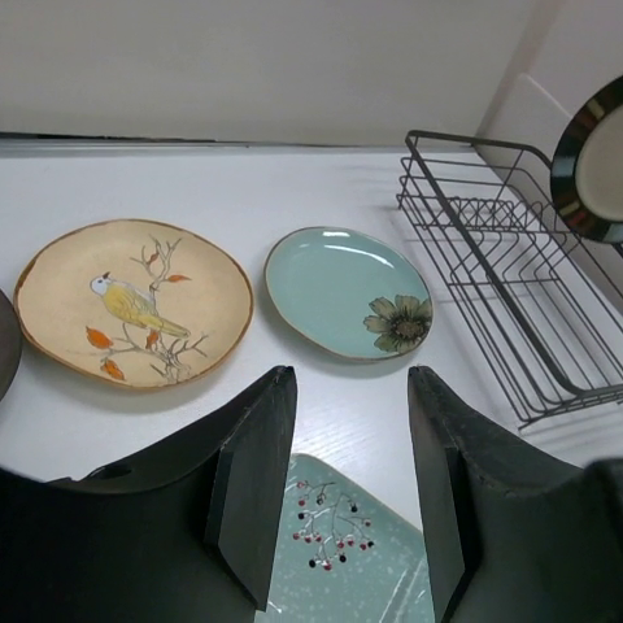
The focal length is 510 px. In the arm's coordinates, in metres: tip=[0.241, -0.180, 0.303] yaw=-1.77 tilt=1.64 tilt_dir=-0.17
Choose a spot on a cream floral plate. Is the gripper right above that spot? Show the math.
Cream floral plate: at (136, 304)
Going straight down, the gripper lands at: (220, 611)
Offset right in the picture ≈ -0.126 m
Offset up in the picture ≈ 0.242 m
Picture right, in the arm's axes = (cos(yaw), sin(yaw)) = (cos(-1.77), sin(-1.77)) = (-0.198, -0.980)
Picture up, in the arm's axes = (-sin(yaw), cos(yaw)) = (0.980, -0.198)
Move = offset right × picture right + offset up × picture up = -0.126 × (-0.198, -0.980) + 0.242 × (0.980, -0.198) = (0.262, 0.076) m
New position = tip + move = (0.241, -0.180) + (0.262, 0.076) = (0.503, -0.104) m
Distance to move = √(0.262² + 0.076²) = 0.273 m
Lined up (within 0.02 m)? 0.273 ≥ 0.02, so no
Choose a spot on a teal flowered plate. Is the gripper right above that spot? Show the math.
Teal flowered plate: at (347, 291)
Going straight down, the gripper lands at: (220, 611)
Offset right in the picture ≈ 0.077 m
Offset up in the picture ≈ 0.333 m
Picture right, in the arm's axes = (cos(yaw), sin(yaw)) = (cos(-1.77), sin(-1.77)) = (-0.198, -0.980)
Picture up, in the arm's axes = (-sin(yaw), cos(yaw)) = (0.980, -0.198)
Move = offset right × picture right + offset up × picture up = 0.077 × (-0.198, -0.980) + 0.333 × (0.980, -0.198) = (0.311, -0.141) m
New position = tip + move = (0.241, -0.180) + (0.311, -0.141) = (0.552, -0.321) m
Distance to move = √(0.311² + (-0.141)²) = 0.341 m
Lined up (within 0.02 m)? 0.341 ≥ 0.02, so no
